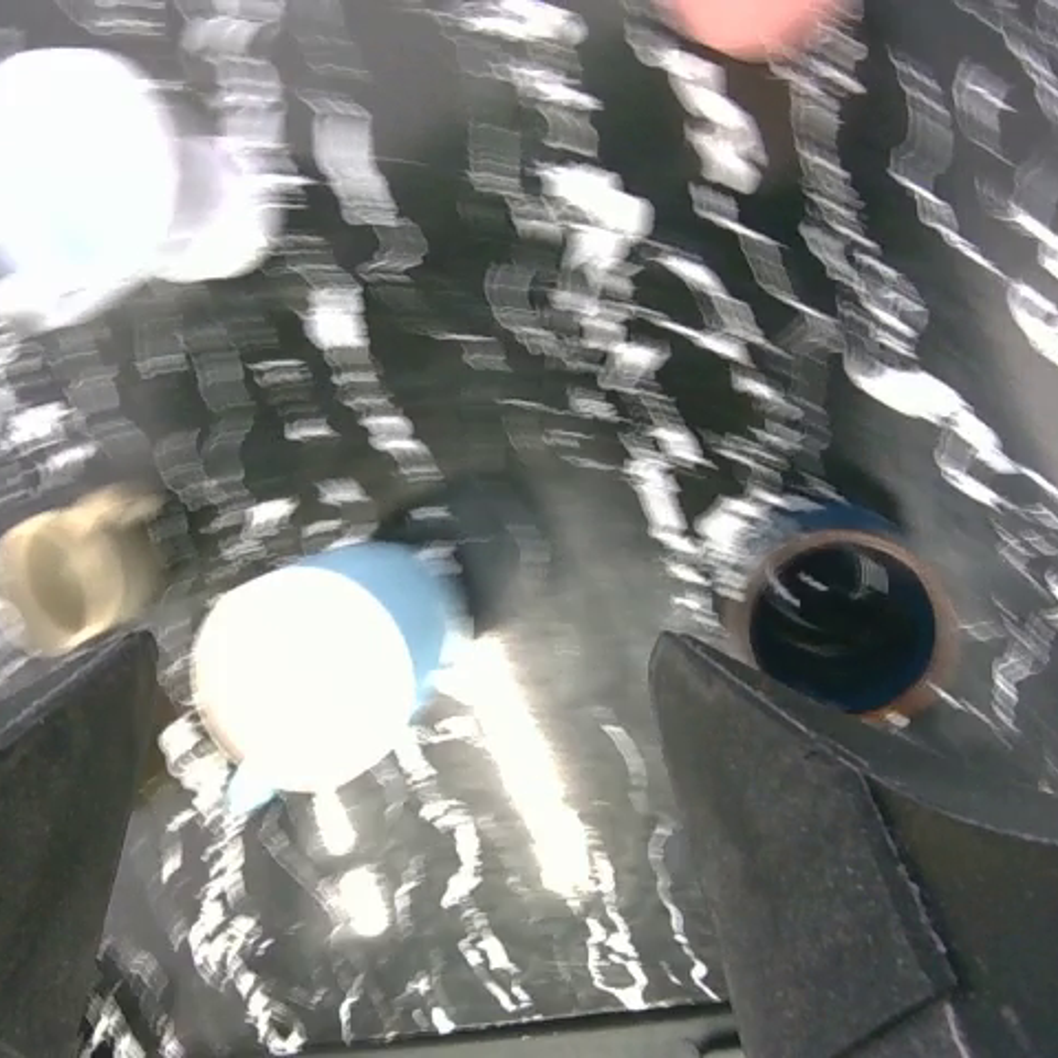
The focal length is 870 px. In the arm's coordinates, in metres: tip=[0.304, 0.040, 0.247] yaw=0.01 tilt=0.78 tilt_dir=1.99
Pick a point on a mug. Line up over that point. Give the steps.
Mug: at (318, 660)
Going straight down, the gripper lands at: (615, 493)
Offset right in the image ≈ -0.092 m
Offset up in the image ≈ -0.054 m
Image right, in the arm's axes = (cos(yaw), sin(yaw)) = (cos(0.01), sin(0.01)) = (1.000, 0.010)
Image up, in the arm's axes = (-sin(yaw), cos(yaw)) = (-0.010, 1.000)
Move = offset right × image right + offset up × image up = -0.092 × (1.000, 0.010) + (-0.054) × (-0.010, 1.000) = (-0.091, -0.055) m
Goal = tip + move = (0.304, 0.040) + (-0.091, -0.055) = (0.213, -0.015) m
Length of the move = √((-0.091)² + (-0.055)²) = 0.106 m
Lined up to begin with (within 0.02 m)? 0.106 ≥ 0.02, so no
